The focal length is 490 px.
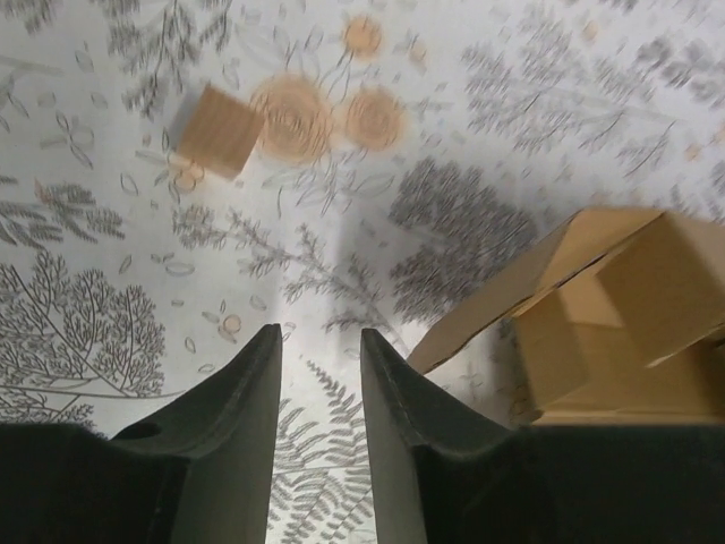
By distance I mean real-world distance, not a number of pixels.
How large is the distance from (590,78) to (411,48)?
0.118 metres

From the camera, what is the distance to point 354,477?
230mm

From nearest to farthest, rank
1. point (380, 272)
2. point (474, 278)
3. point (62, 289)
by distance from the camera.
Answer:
point (62, 289)
point (380, 272)
point (474, 278)

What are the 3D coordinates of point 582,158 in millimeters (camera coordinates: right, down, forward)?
(125, -65, 287)

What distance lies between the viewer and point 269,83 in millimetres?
212

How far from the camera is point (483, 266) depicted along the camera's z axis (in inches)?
10.21

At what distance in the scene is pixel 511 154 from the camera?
0.266 meters

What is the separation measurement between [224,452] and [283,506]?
16.9cm

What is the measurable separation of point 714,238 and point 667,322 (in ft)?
0.126

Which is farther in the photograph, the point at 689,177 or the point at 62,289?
the point at 689,177

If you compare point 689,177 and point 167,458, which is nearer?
point 167,458

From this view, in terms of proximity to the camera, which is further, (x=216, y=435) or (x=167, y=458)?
(x=216, y=435)

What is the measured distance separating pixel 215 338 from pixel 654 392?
0.235 m

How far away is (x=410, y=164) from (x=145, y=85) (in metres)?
0.124

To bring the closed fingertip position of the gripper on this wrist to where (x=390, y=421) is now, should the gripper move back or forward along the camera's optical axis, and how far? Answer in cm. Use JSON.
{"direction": "back", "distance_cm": 6.1}

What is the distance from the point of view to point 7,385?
172mm

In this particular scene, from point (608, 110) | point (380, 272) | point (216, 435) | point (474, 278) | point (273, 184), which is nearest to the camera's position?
point (216, 435)

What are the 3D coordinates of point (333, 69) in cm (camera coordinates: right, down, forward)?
(-1.4, -9.3, 22.4)

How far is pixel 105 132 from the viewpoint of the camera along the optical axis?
0.606ft

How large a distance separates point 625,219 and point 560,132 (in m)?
0.113

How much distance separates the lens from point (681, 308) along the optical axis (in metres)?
0.182

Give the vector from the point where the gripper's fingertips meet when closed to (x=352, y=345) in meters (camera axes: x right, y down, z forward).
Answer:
(0.007, 0.014, 0.081)

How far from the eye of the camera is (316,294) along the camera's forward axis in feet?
0.726

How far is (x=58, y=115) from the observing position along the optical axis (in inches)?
7.00

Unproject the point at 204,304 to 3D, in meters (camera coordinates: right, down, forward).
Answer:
(-0.067, 0.014, 0.201)

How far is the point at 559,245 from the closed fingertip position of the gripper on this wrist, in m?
0.084

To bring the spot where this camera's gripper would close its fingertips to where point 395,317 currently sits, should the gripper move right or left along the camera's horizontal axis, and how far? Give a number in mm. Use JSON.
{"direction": "right", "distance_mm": 28}
